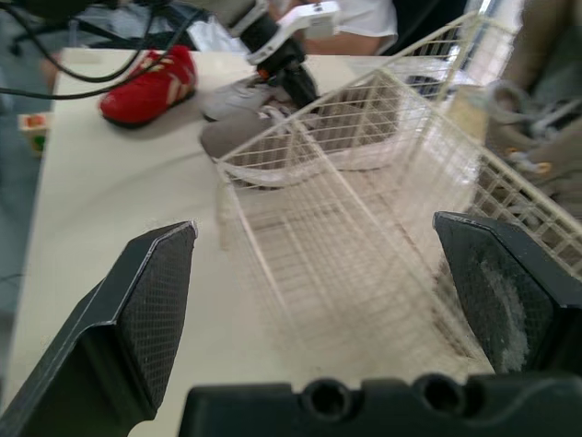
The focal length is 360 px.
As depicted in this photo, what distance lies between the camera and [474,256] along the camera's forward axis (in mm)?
82

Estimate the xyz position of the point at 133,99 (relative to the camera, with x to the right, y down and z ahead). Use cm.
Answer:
(-20.1, -15.2, 45.5)

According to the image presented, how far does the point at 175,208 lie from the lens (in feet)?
1.280

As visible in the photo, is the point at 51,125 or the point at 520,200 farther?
the point at 51,125

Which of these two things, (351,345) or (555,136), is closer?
(555,136)

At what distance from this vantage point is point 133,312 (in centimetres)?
6.4

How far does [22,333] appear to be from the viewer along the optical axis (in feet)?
0.907

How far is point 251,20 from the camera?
0.368 meters

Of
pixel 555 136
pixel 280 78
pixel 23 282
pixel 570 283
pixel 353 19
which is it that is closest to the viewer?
pixel 570 283

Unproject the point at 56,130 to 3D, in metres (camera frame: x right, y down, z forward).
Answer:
(-0.292, -0.110, 0.444)

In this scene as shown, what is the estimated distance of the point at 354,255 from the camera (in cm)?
38.7

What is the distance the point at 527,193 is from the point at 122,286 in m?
0.194

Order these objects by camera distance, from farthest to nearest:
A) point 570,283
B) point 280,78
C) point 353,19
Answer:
point 353,19, point 280,78, point 570,283

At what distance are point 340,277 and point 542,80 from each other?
237 millimetres

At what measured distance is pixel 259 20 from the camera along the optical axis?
369 millimetres

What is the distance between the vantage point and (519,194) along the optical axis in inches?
7.36

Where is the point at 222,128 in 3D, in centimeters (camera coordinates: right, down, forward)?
(-7.7, -10.1, 40.4)

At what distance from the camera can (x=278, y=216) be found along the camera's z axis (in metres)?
0.408

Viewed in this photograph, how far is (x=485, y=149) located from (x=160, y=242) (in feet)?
0.624

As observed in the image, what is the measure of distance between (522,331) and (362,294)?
0.292 m

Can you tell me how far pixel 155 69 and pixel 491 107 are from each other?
0.430m

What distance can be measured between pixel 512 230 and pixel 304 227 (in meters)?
0.327

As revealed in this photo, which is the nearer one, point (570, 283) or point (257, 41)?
point (570, 283)
